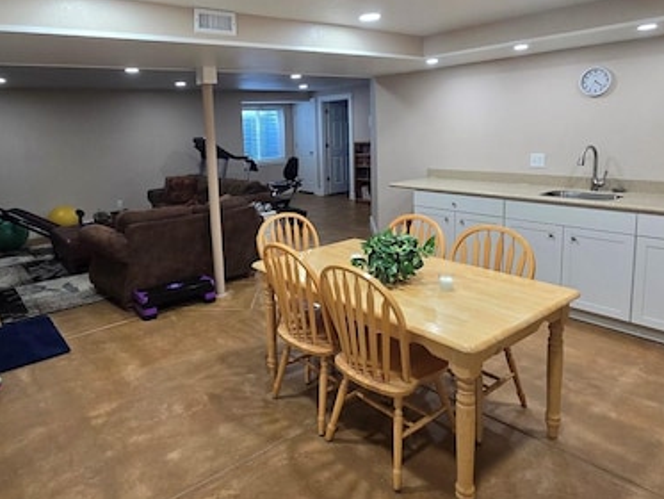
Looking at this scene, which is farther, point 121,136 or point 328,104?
point 328,104

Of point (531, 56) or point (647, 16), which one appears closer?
point (647, 16)

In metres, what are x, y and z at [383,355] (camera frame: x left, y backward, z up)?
(-0.20, -2.10, -0.42)

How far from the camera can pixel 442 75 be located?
4902 millimetres

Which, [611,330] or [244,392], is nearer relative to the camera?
[244,392]

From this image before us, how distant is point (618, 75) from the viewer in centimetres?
384

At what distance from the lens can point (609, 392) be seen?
2.95m

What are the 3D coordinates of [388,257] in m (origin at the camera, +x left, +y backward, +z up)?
(-0.27, -2.45, -0.03)

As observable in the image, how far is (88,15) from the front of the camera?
8.12ft

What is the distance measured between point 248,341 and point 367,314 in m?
1.72

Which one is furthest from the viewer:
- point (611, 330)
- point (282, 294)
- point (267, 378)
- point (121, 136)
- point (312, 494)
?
point (121, 136)

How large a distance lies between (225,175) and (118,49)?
19.8 feet

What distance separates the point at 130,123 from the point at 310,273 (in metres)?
6.51

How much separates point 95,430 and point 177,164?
6281mm

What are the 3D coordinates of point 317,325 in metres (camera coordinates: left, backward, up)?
(0.09, -2.72, -0.40)

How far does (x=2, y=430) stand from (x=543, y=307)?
2751 millimetres

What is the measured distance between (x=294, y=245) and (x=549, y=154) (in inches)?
95.8

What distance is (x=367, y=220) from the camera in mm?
7584

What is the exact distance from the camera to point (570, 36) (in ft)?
11.5

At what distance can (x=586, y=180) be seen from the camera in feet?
13.7

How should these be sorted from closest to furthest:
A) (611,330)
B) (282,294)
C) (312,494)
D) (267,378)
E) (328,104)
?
(312,494), (282,294), (267,378), (611,330), (328,104)

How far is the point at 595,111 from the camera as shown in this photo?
402cm

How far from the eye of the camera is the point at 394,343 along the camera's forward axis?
243 centimetres
